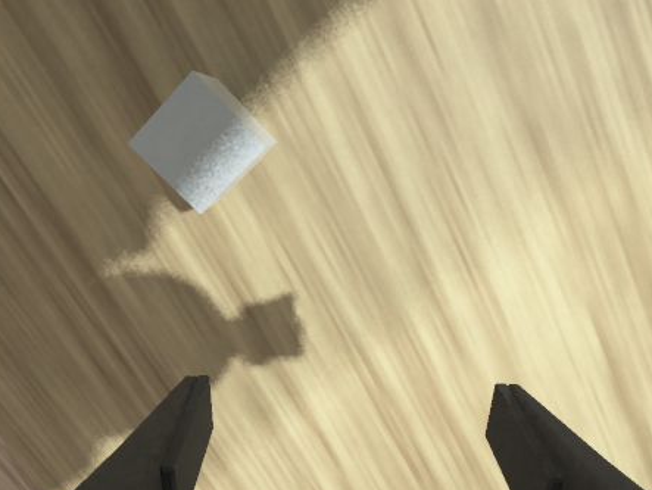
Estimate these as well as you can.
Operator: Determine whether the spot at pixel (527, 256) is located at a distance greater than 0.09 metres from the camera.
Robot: yes
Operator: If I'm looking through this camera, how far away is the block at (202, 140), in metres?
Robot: 0.154 metres
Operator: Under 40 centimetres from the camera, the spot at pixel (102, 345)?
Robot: yes
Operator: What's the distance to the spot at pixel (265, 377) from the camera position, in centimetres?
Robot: 22.0 centimetres
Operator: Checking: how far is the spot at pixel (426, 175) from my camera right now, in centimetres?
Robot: 19.2 centimetres
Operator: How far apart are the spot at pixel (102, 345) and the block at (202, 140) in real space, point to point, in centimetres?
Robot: 12.7 centimetres
